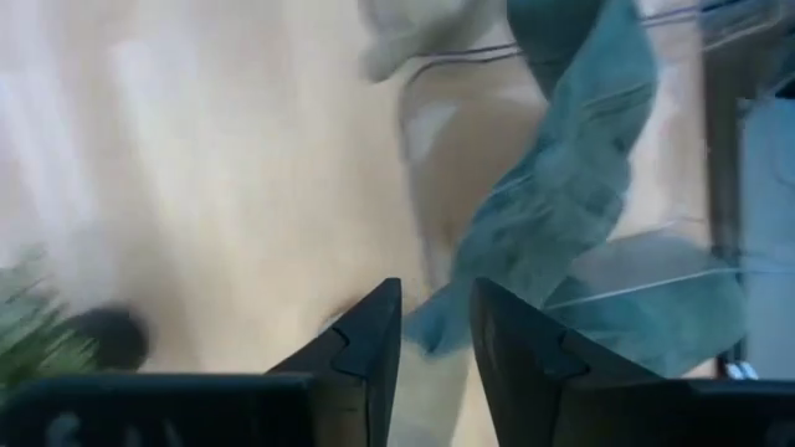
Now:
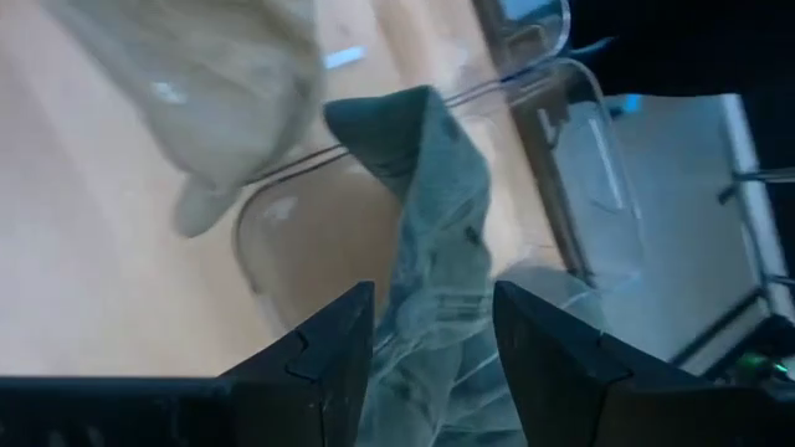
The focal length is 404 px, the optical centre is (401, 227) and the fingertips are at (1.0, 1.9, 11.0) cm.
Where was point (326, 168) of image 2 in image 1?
[494, 65]
